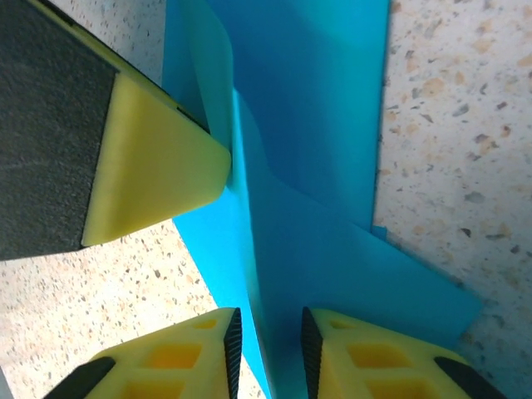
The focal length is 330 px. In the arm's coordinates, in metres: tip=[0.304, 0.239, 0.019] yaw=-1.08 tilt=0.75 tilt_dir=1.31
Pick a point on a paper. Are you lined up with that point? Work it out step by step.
Paper: pixel (316, 125)
Spot straight below the gripper: (278, 320)
Error right in the image ≈ 0.010 m
Error up in the image ≈ 0.057 m
Image right, in the arm's axes = (cos(yaw), sin(yaw)) = (cos(-1.08), sin(-1.08)) = (0.471, -0.882)
Image up, in the arm's axes = (-sin(yaw), cos(yaw)) = (0.882, 0.471)
Move = error right * image right + error up * image up = 0.010 * (0.471, -0.882) + 0.057 * (0.882, 0.471) = (0.055, 0.018) m
New position = tip + move = (0.304, 0.239) + (0.055, 0.018) = (0.359, 0.257) m
Distance to move = sqrt(0.055^2 + 0.018^2) = 0.058 m
Lined up (within 0.02 m)? 0.058 >= 0.02, so no
